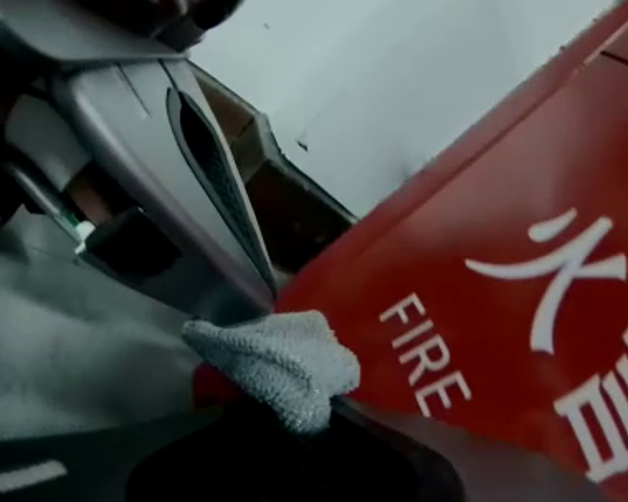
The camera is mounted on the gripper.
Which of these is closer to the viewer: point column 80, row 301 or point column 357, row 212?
Point column 80, row 301
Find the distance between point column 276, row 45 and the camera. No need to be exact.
~36 centimeters
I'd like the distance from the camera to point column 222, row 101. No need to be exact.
~37 centimeters
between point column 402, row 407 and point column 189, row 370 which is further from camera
Point column 189, row 370
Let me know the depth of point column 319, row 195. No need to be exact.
~35 centimeters
